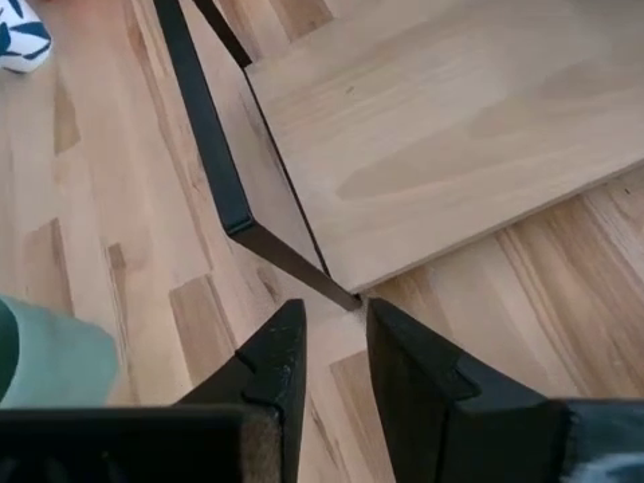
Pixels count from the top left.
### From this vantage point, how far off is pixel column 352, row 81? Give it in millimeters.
About 307 mm.

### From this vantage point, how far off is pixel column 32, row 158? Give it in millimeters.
About 425 mm.

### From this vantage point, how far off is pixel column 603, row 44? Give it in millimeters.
About 272 mm.

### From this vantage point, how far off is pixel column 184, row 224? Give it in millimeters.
About 357 mm.

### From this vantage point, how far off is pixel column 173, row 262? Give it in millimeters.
About 348 mm.

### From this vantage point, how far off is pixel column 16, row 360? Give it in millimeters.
About 307 mm.

